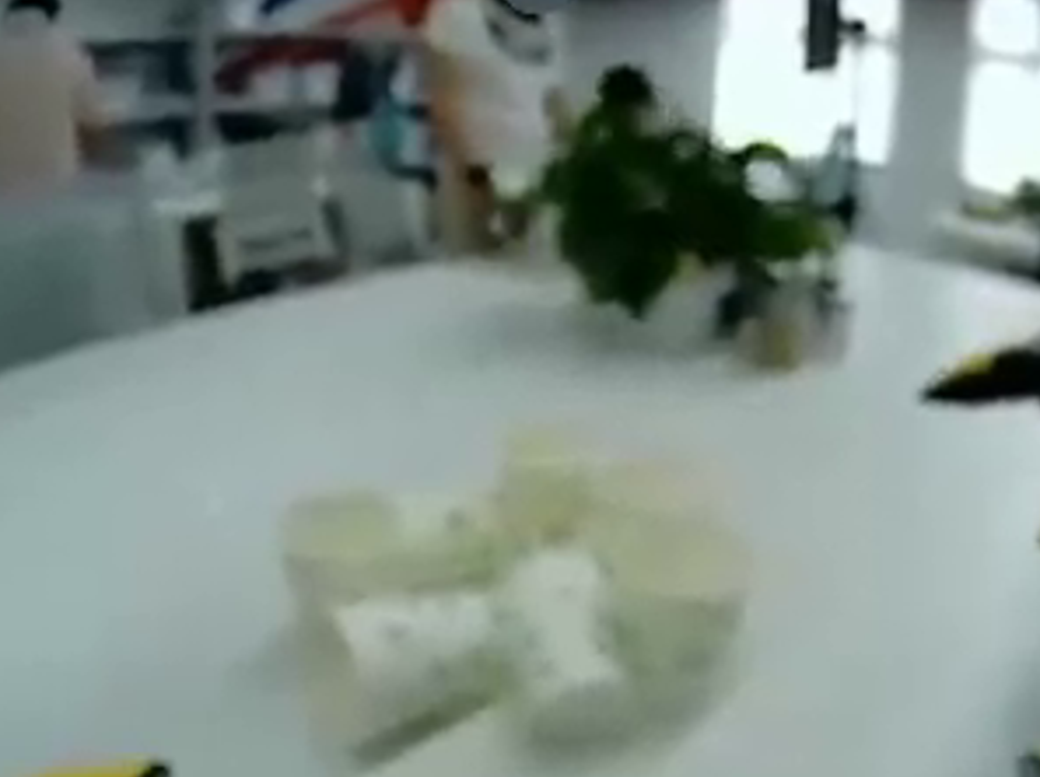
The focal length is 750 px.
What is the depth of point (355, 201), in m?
2.689
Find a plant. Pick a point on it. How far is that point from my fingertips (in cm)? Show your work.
Where the fingertips would meet: pixel (561, 738), depth ≈ 12.4 cm
Plant: pixel (653, 201), depth ≈ 79.9 cm
Ahead = object depth − fingertip depth = 79.9 − 12.4 = 67.5 cm
Right of the fingertips ≈ 8.8 cm
Down from the fingertips ≈ -32.9 cm
Straight-line distance = √(ahead² + right² + down²) = √(67.5² + 8.8² + (-32.9)²) = 75.6 cm
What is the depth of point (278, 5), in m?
4.400
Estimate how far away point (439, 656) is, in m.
0.347
